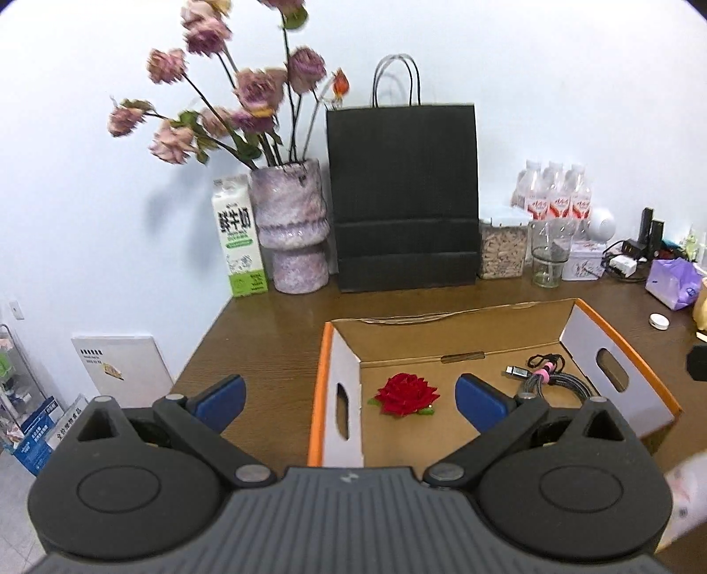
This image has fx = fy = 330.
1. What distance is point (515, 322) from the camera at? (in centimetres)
38.6
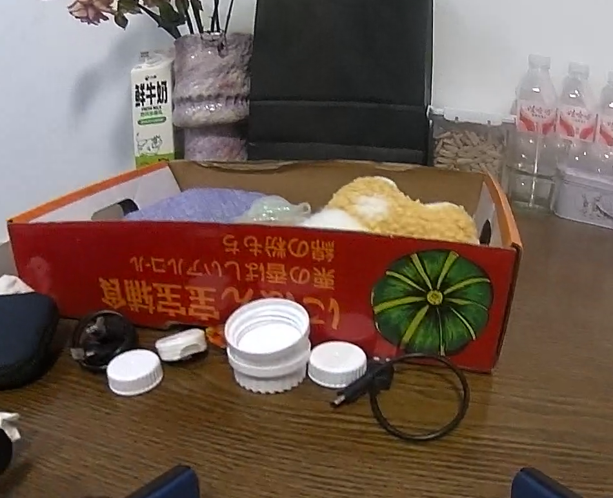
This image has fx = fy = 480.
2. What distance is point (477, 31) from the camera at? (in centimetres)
66.9
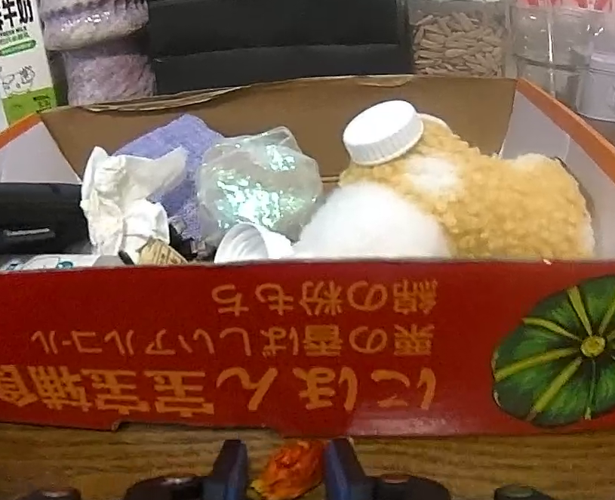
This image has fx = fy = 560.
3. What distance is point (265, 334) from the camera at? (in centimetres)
15.4
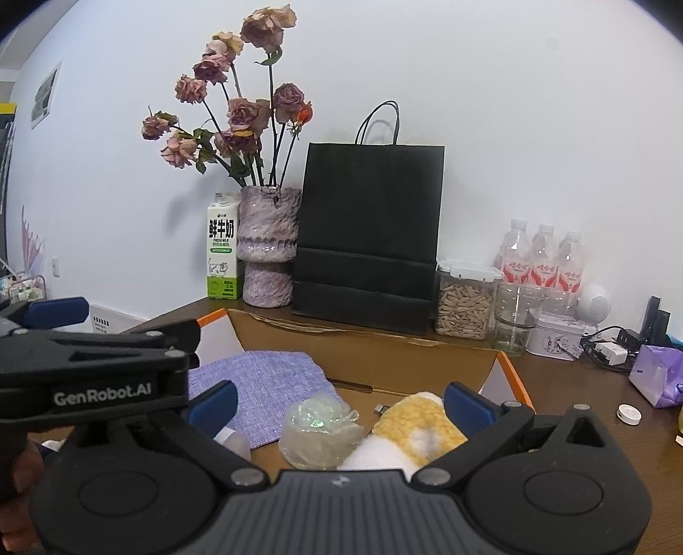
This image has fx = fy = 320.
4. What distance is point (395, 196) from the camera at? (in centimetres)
51.4
